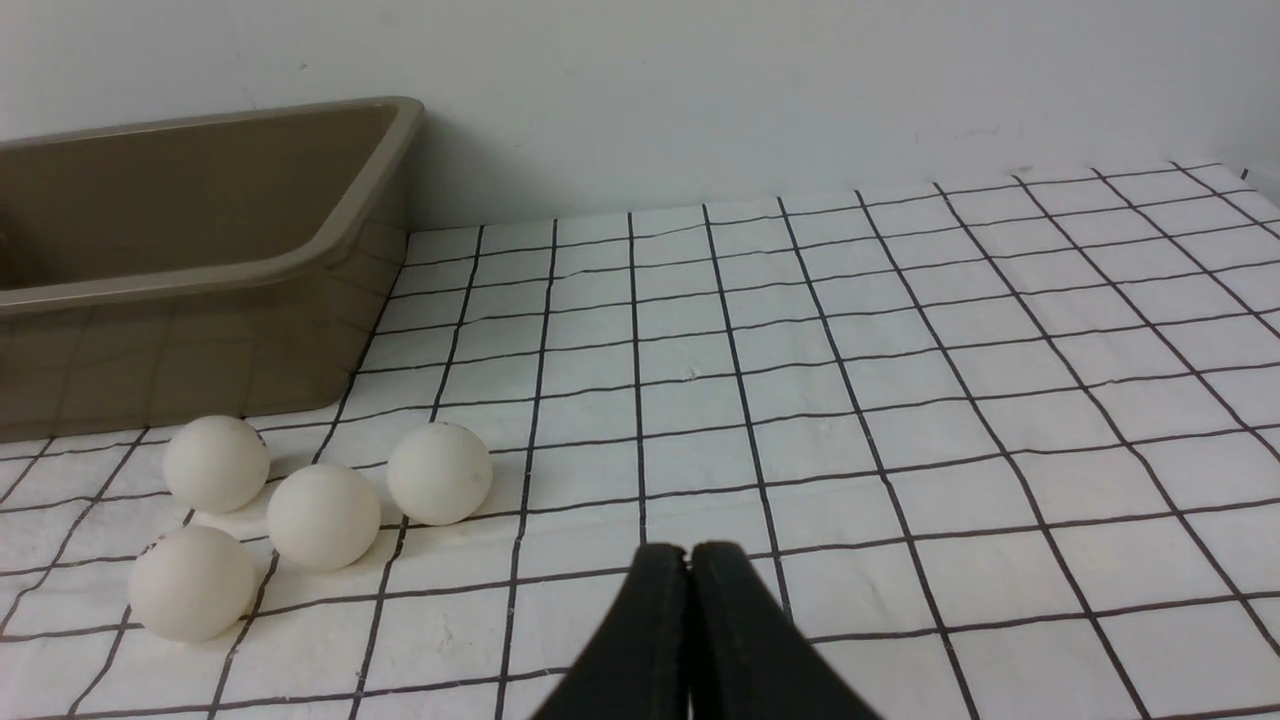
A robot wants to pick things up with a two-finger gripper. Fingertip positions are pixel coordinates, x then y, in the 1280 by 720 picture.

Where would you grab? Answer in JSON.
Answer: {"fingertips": [[377, 471], [508, 520]]}

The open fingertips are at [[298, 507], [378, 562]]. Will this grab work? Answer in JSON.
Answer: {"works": true}

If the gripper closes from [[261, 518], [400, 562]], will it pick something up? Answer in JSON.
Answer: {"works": true}

